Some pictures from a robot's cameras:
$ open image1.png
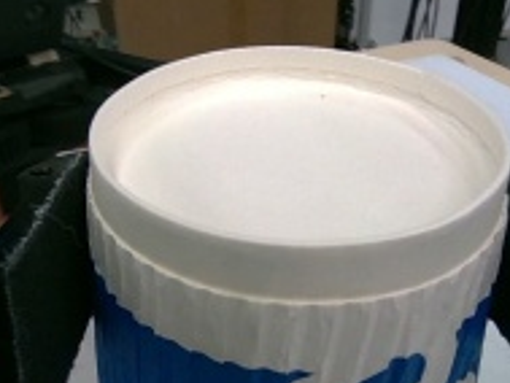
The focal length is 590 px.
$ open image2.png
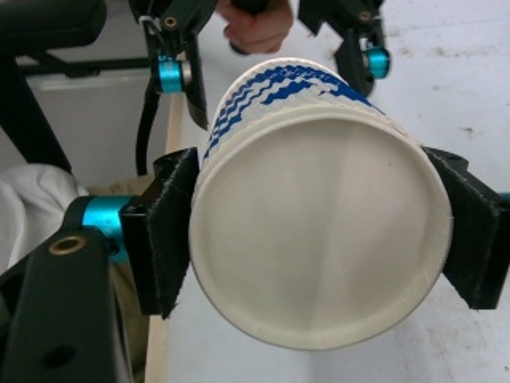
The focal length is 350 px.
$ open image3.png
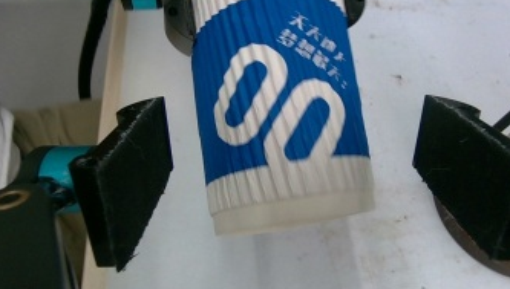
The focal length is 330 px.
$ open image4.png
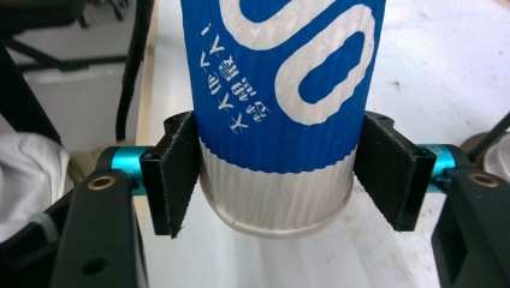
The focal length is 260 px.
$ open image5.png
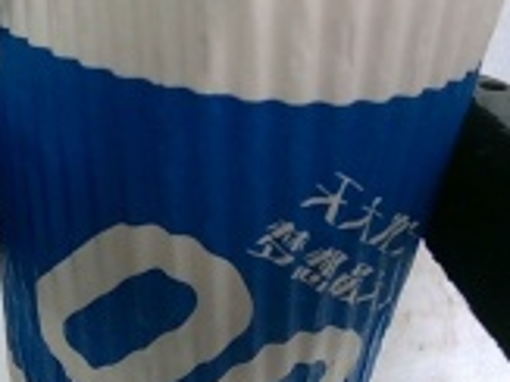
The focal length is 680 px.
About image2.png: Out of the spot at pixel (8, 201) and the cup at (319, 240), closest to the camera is the cup at (319, 240).
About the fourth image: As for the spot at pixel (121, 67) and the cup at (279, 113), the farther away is the spot at pixel (121, 67).
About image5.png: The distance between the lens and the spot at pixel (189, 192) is 2.4 inches.
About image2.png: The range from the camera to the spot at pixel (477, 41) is 14.5 inches.
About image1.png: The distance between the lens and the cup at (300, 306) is 2.6 inches.
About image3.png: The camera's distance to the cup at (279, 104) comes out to 4.0 inches.
